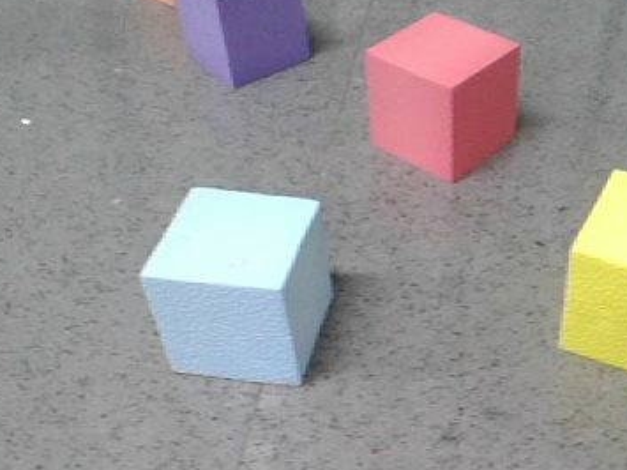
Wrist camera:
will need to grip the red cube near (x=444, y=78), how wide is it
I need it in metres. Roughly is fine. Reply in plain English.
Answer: The width of the red cube near (x=444, y=78) is 0.08 metres.
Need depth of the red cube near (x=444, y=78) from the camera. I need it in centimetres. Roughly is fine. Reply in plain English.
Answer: Seen from the camera, the red cube near (x=444, y=78) lies at a depth of 45 centimetres.
